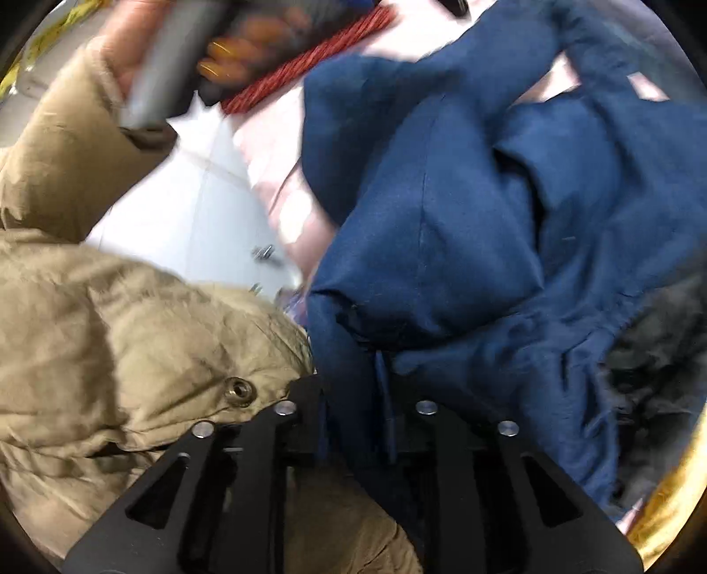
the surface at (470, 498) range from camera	4.1 cm.
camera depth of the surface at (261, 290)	120.8 cm.
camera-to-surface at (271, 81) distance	48.8 cm.
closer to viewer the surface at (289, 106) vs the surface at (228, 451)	The surface at (228, 451).
